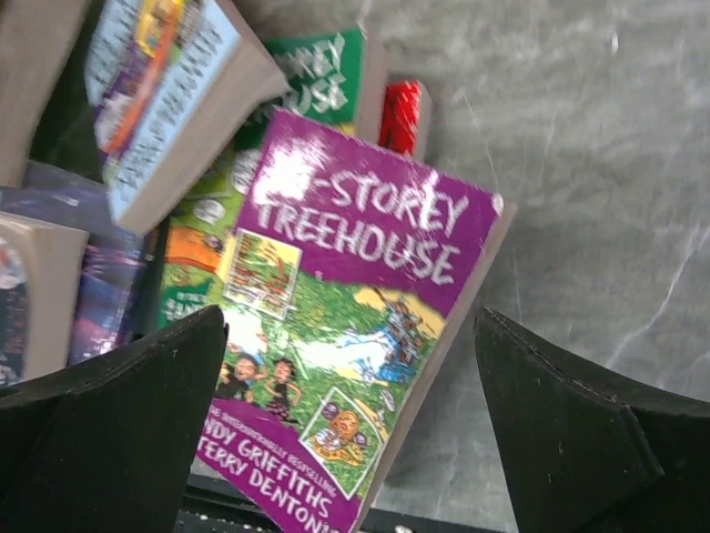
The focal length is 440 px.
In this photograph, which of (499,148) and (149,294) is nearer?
(499,148)

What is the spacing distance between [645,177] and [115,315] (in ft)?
1.085

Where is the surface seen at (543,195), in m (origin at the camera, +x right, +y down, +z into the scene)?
(0.103, -0.039, 0.250)

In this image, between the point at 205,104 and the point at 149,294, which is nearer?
the point at 205,104

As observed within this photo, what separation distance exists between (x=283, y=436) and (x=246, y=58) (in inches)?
7.64

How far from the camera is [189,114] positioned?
0.745 ft

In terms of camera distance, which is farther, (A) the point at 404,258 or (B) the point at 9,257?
(B) the point at 9,257

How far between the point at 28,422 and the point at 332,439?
0.165 metres

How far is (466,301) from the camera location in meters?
0.191

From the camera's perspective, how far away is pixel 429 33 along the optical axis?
0.903 ft

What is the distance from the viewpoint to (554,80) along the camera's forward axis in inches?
9.81

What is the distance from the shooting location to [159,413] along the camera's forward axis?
0.336ft

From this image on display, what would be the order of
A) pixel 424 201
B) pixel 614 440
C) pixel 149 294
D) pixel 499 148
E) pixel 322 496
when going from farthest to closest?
pixel 149 294 → pixel 499 148 → pixel 322 496 → pixel 424 201 → pixel 614 440

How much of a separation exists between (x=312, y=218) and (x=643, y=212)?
0.582 feet

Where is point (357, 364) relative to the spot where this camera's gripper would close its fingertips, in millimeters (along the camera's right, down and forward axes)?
(2, 29, 58)

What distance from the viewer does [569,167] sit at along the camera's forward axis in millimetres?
246

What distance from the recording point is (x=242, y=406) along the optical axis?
9.32 inches

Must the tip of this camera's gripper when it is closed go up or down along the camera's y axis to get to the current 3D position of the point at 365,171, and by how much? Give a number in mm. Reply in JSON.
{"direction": "up", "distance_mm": 61}

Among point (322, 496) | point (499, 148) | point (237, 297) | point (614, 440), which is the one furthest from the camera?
point (499, 148)

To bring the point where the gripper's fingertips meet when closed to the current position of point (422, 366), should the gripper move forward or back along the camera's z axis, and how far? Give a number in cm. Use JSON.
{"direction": "forward", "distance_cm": 4.2}

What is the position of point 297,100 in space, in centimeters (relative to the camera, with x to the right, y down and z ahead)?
(-3.8, -9.4, 25.0)

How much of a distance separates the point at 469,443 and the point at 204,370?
188 mm

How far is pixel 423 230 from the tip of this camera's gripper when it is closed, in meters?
0.062

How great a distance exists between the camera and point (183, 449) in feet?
0.380

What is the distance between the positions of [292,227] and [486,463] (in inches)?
7.07

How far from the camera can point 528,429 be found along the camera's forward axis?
100 millimetres

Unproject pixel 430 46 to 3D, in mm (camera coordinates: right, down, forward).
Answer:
(43, -138, 275)
